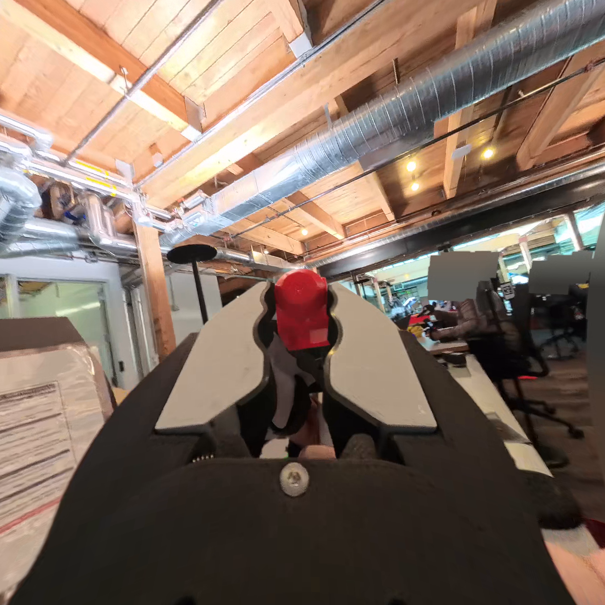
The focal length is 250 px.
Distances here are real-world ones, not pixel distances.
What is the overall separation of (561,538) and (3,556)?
0.725 metres

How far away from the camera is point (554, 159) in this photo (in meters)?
4.762

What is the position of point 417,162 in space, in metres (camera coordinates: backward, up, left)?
(-4.453, 2.452, -2.010)

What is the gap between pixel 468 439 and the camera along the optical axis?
6.0 centimetres

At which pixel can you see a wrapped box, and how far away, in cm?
(39, 409), 38.2 cm

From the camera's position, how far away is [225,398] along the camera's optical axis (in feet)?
0.225

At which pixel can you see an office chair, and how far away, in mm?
(510,343), 1804 mm

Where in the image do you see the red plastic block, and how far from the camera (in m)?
(301, 314), 0.128 m

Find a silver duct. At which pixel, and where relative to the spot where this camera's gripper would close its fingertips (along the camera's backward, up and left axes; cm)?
[393, 131], offset (-208.4, 149.5, -79.6)

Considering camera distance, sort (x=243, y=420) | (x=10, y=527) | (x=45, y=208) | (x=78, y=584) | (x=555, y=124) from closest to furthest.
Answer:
(x=78, y=584) → (x=243, y=420) → (x=10, y=527) → (x=45, y=208) → (x=555, y=124)

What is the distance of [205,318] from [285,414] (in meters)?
2.097

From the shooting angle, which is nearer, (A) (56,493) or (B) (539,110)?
(A) (56,493)

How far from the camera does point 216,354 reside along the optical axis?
0.083 metres

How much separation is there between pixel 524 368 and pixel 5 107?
4.650 metres

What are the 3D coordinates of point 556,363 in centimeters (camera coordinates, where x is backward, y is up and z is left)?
(-311.2, -74.4, -310.8)

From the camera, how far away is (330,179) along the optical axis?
4361mm

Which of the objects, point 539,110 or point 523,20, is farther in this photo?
point 539,110

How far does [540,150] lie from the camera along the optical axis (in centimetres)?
412.7

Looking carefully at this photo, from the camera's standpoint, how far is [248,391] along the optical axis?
0.231 feet

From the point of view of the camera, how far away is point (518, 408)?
196.7cm

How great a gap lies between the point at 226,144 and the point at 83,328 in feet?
11.620
